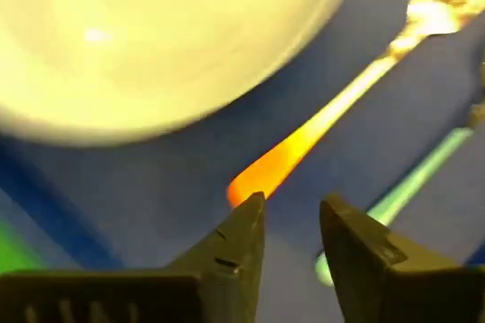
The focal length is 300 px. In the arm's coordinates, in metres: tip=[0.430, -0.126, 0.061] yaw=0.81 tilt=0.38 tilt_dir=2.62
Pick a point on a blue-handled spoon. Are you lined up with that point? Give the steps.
Blue-handled spoon: pixel (417, 178)
Where the gripper would land: (298, 193)
Offset right in the picture ≈ 0.065 m
Offset up in the picture ≈ 0.009 m
Picture right, in the arm's axes = (cos(yaw), sin(yaw)) = (cos(0.81), sin(0.81)) = (0.689, 0.724)
Picture up, in the arm's axes = (-sin(yaw), cos(yaw)) = (-0.724, 0.689)
Move = offset right * picture right + offset up * picture up = 0.065 * (0.689, 0.724) + 0.009 * (-0.724, 0.689) = (0.038, 0.053) m
Goal = tip + move = (0.430, -0.126) + (0.038, 0.053) = (0.468, -0.073) m
Length of the move = sqrt(0.038^2 + 0.053^2) = 0.065 m
Lined up (within 0.02 m)? 0.065 >= 0.02, so no
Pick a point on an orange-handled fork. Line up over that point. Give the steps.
Orange-handled fork: pixel (290, 156)
Where the gripper would land: (298, 193)
Offset right in the picture ≈ -0.004 m
Offset up in the picture ≈ 0.021 m
Picture right, in the arm's axes = (cos(yaw), sin(yaw)) = (cos(0.81), sin(0.81)) = (0.689, 0.724)
Picture up, in the arm's axes = (-sin(yaw), cos(yaw)) = (-0.724, 0.689)
Move = offset right * picture right + offset up * picture up = -0.004 * (0.689, 0.724) + 0.021 * (-0.724, 0.689) = (-0.018, 0.012) m
Goal = tip + move = (0.430, -0.126) + (-0.018, 0.012) = (0.412, -0.114) m
Length of the move = sqrt((-0.018)^2 + 0.012^2) = 0.022 m
Lined up before moving (within 0.02 m)? 0.022 >= 0.02, so no
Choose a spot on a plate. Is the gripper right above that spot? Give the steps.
Plate: pixel (146, 60)
Where the gripper would land: (298, 193)
Offset right in the picture ≈ -0.084 m
Offset up in the picture ≈ 0.074 m
Picture right, in the arm's axes = (cos(yaw), sin(yaw)) = (cos(0.81), sin(0.81)) = (0.689, 0.724)
Picture up, in the arm's axes = (-sin(yaw), cos(yaw)) = (-0.724, 0.689)
Move = offset right * picture right + offset up * picture up = -0.084 * (0.689, 0.724) + 0.074 * (-0.724, 0.689) = (-0.111, -0.010) m
Goal = tip + move = (0.430, -0.126) + (-0.111, -0.010) = (0.319, -0.136) m
Length of the move = sqrt((-0.111)^2 + (-0.010)^2) = 0.111 m
Lined up (within 0.02 m)? 0.111 >= 0.02, so no
